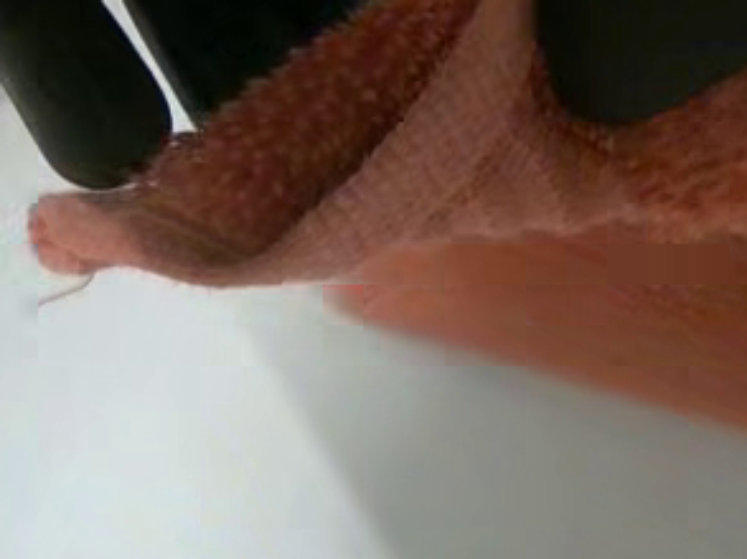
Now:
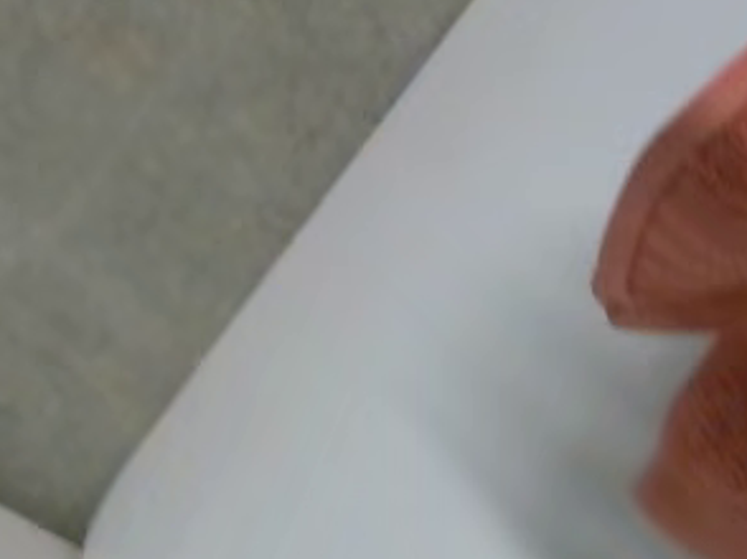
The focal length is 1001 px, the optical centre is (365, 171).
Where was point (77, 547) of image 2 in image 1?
out of view
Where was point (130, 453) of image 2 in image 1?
out of view
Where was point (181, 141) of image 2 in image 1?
out of view
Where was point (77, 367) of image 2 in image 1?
out of view
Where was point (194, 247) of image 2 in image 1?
out of view
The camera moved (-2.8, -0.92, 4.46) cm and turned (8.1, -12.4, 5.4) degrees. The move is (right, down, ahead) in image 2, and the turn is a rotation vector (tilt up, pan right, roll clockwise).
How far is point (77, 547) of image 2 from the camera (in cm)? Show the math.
Same point in image 1: out of view, so can't triangulate
Depth by eye ≈ 60.5 cm
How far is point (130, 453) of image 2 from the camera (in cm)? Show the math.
Same point in image 1: out of view, so can't triangulate
Depth by eye ≈ 61.9 cm
